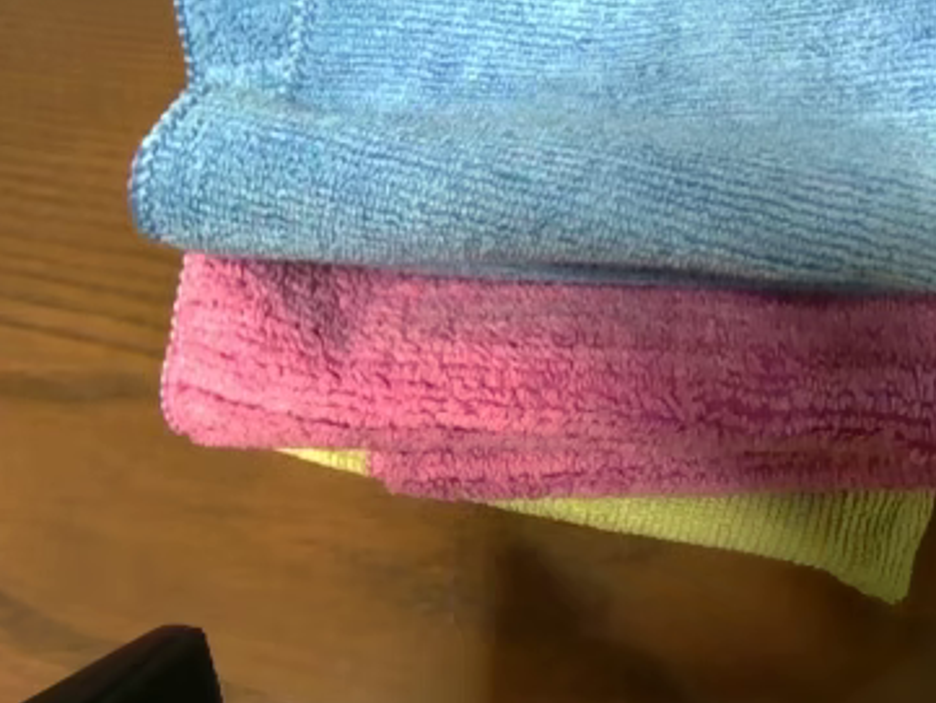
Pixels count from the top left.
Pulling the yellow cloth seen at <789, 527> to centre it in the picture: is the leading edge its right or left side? left
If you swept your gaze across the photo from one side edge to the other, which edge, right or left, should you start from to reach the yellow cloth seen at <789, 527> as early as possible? right
